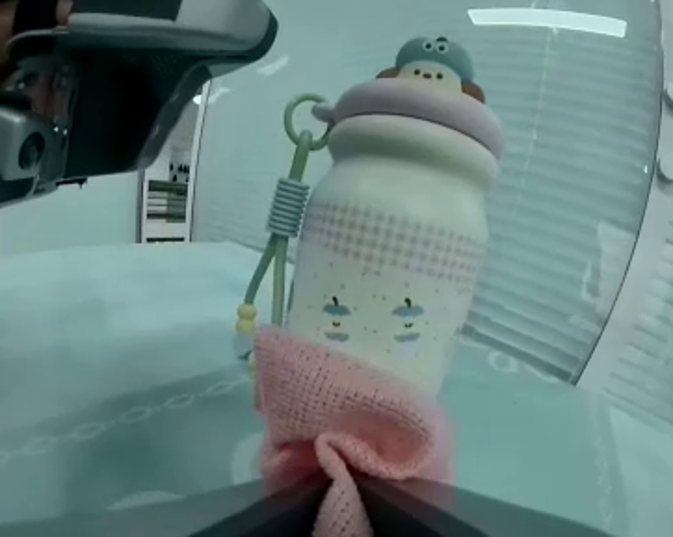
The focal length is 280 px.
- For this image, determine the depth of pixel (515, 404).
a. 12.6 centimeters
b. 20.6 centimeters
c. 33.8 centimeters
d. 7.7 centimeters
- b.
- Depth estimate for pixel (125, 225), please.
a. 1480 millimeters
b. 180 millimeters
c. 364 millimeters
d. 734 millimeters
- a.
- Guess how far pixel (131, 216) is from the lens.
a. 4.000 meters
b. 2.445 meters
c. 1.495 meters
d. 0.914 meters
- c.
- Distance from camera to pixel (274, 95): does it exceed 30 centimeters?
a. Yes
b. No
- a.
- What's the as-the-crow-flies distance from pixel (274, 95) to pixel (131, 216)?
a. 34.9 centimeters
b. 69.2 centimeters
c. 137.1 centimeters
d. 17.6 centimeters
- c.
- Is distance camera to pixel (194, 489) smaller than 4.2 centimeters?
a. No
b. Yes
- a.
